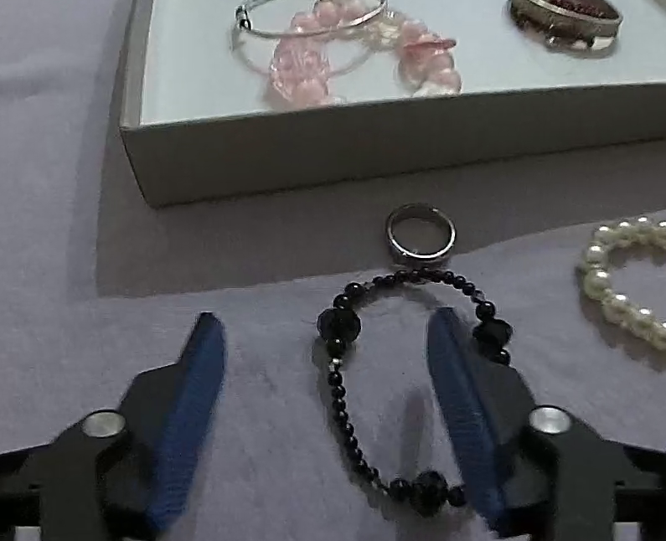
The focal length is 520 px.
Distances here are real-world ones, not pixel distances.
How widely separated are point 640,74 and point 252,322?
0.224 m

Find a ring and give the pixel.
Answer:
[420, 253]

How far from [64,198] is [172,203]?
1.67 inches

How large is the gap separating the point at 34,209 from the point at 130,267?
48mm

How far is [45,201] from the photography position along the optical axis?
160mm

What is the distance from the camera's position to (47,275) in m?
0.144

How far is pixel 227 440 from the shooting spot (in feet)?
0.402

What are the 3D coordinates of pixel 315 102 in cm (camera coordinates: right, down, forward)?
(-0.6, -6.0, 18.0)

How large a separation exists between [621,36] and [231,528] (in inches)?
11.55

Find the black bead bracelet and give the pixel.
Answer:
[339,387]

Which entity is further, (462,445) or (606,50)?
(606,50)

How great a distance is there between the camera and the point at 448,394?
100mm

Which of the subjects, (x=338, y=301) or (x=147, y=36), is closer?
(x=338, y=301)

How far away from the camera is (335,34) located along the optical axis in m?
0.207

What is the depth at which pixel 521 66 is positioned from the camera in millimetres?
210

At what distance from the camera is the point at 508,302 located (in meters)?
0.147

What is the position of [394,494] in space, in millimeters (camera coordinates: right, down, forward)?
(15, 54, 116)

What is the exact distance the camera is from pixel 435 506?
0.367ft

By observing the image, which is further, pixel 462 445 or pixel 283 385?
pixel 283 385

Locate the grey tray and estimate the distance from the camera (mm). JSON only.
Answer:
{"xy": [412, 160], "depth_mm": 164}

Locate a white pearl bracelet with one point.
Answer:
[654,235]
